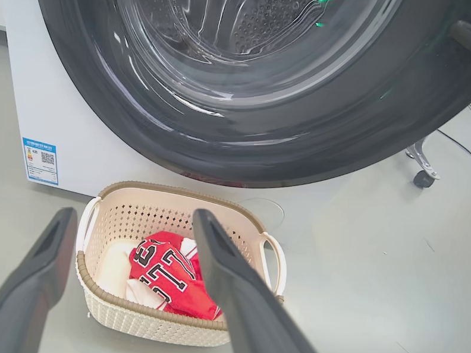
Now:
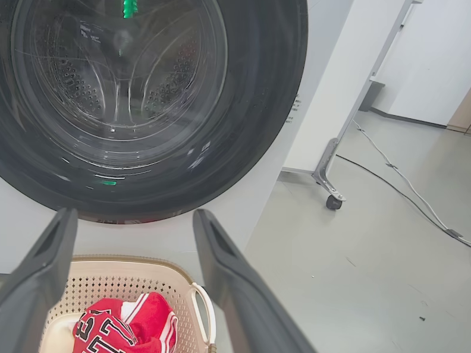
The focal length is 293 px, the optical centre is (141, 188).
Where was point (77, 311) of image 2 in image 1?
[134, 238]
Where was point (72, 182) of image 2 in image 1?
[154, 103]
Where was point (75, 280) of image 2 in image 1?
[138, 208]
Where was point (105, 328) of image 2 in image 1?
[167, 258]
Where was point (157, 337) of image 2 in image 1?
hidden
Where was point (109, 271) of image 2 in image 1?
[174, 205]
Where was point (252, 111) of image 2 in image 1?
[390, 42]
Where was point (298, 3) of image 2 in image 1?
out of view
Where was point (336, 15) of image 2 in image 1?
out of view
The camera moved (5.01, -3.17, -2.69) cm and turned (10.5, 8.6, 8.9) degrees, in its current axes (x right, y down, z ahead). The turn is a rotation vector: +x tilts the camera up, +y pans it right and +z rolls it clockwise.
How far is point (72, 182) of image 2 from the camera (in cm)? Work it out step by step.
In image 1: (154, 103)
Lens distortion: small
Without the rotation = (154, 103) rotated by (-10.5, -8.6, -8.9) degrees = (101, 161)
Disparity in x = 101 - 72 = 29 px
Pixels from centre = 101 - 141 = -40 px
Depth = (focal length × move right - pixels from centre × move ahead) / disparity = (293 × 5.01 - (-40) × (-2.69)) / 29 = (1467.93 - 107.6) / 29 = 1360.33 / 29 = 46.9 cm
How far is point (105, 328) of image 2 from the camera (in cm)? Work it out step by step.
In image 1: (167, 258)
Lens distortion: small
Without the rotation = (167, 258) rotated by (-10.5, -8.6, -8.9) degrees = (139, 316)
Disparity in x = 139 - 105 = 34 px
Pixels from centre = 139 - 141 = -2 px
Depth = (focal length × move right - pixels from centre × move ahead) / disparity = (293 × 5.01 - (-2) × (-2.69)) / 34 = (1467.93 - 5.38) / 34 = 1462.55 / 34 = 43.0 cm
